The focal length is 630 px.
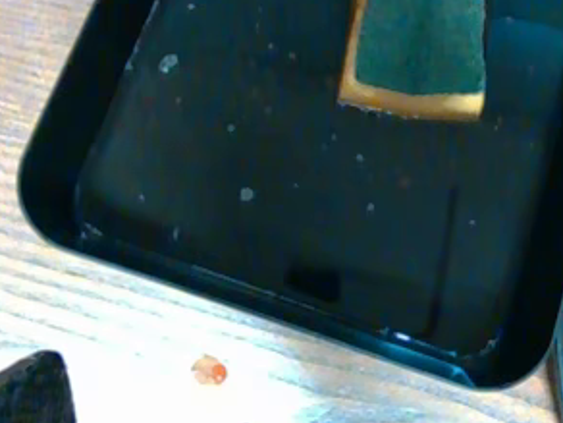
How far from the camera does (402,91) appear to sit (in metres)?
0.228

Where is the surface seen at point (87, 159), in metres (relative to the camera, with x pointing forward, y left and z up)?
(0.249, 0.074, 0.020)

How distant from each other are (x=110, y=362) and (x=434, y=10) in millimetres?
179

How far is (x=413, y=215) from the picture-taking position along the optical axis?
246mm

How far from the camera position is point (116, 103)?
0.833 feet

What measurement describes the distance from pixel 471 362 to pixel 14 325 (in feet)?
0.564

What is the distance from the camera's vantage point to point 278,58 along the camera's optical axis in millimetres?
256

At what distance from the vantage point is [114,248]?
0.809 ft

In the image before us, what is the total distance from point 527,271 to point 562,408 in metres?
0.052

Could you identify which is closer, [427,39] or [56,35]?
[427,39]

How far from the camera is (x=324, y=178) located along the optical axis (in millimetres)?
249

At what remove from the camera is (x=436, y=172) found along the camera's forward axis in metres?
0.248

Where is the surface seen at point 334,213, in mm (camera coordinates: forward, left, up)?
(247, -21, -1)

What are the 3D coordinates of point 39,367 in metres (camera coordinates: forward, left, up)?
(0.095, 0.034, -0.022)

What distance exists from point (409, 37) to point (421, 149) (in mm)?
46

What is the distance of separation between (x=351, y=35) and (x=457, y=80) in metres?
0.044

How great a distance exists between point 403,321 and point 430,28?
0.113 meters

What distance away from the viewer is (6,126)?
0.258 m

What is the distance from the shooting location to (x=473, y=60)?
226 mm
